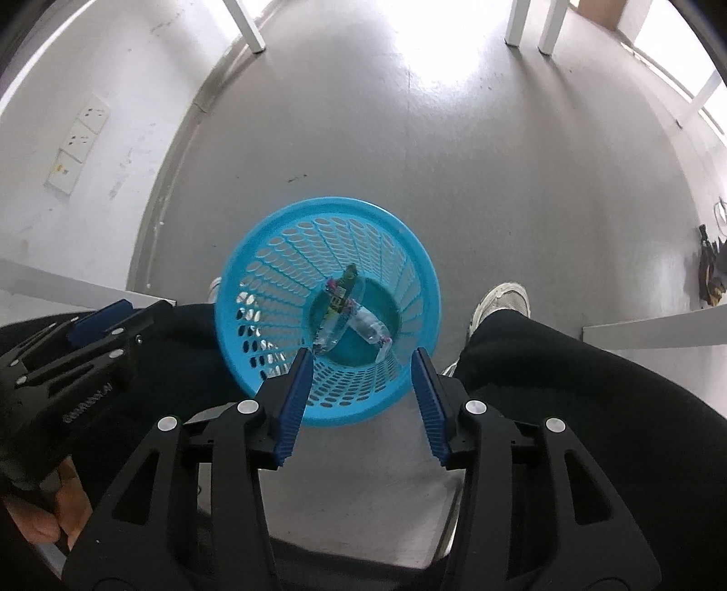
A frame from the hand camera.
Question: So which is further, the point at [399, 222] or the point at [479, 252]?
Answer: The point at [479, 252].

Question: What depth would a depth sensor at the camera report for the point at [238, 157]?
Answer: About 26.4 inches.

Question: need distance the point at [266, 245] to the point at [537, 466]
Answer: About 14.3 inches.

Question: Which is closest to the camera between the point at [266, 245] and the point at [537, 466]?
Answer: The point at [537, 466].

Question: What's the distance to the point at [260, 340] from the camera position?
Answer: About 15.0 inches.

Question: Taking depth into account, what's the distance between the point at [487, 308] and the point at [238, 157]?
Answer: About 28.7 inches.

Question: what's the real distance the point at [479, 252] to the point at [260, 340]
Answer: About 17.2 inches.

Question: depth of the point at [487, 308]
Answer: About 18.1 inches.

